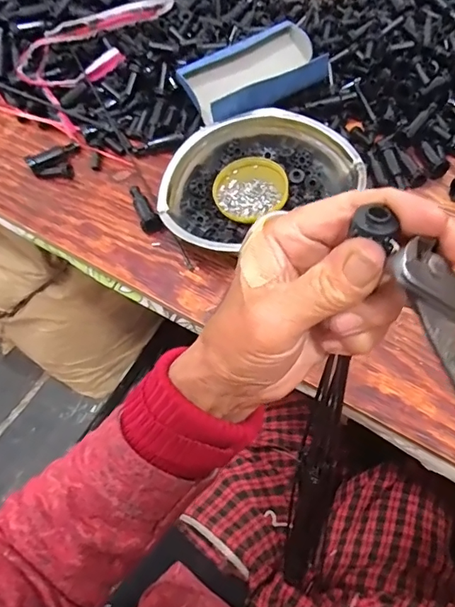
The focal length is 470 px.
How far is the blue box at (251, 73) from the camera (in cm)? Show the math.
Opposite edges: (199, 112), (328, 55)
Actual size ≈ 17.1 cm
Size in pixels = sqrt((328 - 199)^2 + (112 - 55)^2) = 141 px
Distance = focal length * actual size / size in pixels = 470 * 17.1 / 141 = 57.0 cm
